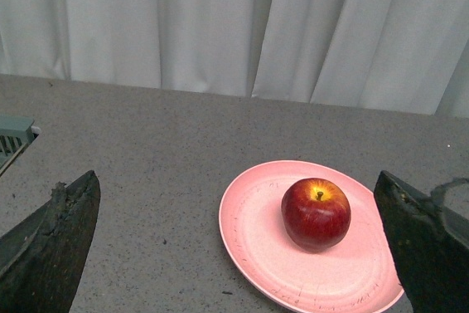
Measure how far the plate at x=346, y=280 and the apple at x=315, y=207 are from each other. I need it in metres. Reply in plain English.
distance from the plate at x=346, y=280 to the apple at x=315, y=207 is roughly 0.092 metres

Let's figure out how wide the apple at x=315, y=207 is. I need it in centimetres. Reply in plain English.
The apple at x=315, y=207 measures 7.7 centimetres across.

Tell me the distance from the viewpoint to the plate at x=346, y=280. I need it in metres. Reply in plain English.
The camera sees the plate at x=346, y=280 at a depth of 0.371 metres.

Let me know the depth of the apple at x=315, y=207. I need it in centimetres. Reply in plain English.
From the viewpoint of this photo, the apple at x=315, y=207 is 36.7 centimetres away.

